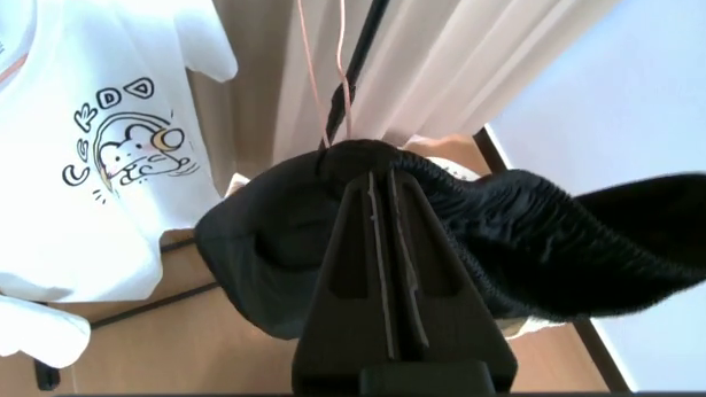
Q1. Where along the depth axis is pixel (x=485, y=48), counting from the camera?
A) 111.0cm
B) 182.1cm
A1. A

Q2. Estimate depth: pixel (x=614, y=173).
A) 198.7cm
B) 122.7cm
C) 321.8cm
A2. B

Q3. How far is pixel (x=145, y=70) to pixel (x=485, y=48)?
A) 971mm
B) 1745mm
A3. A

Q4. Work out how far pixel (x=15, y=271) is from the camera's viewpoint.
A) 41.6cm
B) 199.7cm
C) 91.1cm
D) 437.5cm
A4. A

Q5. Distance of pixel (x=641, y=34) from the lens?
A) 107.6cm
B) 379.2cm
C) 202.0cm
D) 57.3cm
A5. A

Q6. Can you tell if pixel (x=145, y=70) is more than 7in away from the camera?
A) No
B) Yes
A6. B

